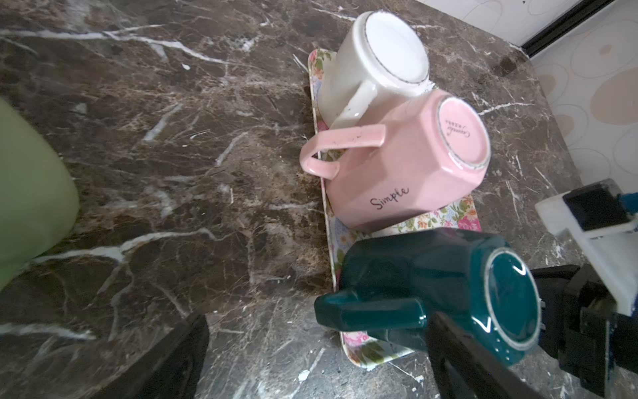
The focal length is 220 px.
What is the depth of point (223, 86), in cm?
21.1
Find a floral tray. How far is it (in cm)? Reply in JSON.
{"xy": [369, 352], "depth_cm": 19.0}
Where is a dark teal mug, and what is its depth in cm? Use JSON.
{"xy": [455, 272], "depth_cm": 12.0}
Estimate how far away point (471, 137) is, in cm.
14.4
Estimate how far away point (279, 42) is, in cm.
25.1
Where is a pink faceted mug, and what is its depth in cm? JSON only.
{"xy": [415, 160], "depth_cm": 13.9}
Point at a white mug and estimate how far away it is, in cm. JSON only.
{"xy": [377, 73], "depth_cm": 17.9}
